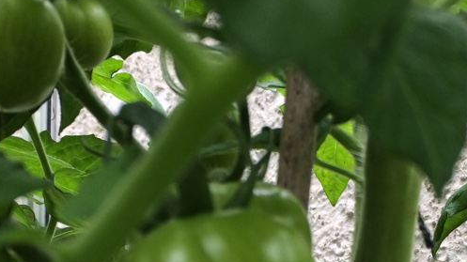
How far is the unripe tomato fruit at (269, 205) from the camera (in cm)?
21.4
